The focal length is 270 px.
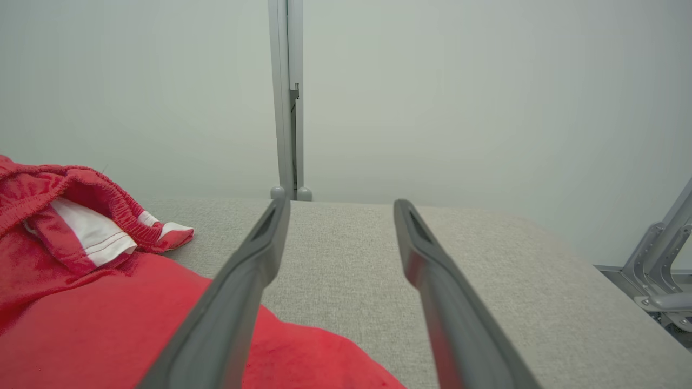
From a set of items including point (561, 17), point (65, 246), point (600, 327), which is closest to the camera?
point (65, 246)

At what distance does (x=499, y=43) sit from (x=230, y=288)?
26.94 inches

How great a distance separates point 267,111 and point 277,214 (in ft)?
1.91

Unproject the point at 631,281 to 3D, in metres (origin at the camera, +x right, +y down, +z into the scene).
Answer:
(0.841, 0.265, 0.727)

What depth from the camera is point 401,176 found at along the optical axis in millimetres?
690

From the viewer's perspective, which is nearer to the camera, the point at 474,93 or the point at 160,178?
the point at 474,93

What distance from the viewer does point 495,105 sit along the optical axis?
23.67 inches

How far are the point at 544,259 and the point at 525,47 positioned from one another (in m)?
0.47

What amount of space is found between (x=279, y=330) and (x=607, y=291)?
349 mm

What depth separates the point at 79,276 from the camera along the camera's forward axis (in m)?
0.19

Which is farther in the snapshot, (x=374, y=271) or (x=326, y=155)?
(x=326, y=155)

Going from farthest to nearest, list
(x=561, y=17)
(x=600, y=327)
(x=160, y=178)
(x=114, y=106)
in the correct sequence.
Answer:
(x=160, y=178), (x=114, y=106), (x=561, y=17), (x=600, y=327)

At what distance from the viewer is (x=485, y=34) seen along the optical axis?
0.54 m

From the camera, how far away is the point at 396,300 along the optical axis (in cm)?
23.8

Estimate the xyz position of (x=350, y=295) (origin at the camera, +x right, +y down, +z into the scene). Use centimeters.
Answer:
(0.5, 9.4, 24.0)

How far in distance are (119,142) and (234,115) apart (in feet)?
1.04

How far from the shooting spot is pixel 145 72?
1.908ft

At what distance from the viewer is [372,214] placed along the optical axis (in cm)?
38.6

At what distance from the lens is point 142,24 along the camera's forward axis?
0.54 m

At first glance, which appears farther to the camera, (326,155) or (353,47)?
(326,155)

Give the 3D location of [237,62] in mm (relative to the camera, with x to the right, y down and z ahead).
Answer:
(-234, -283, 573)

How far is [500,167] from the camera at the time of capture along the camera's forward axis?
66.6 cm

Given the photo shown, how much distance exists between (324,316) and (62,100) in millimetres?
838
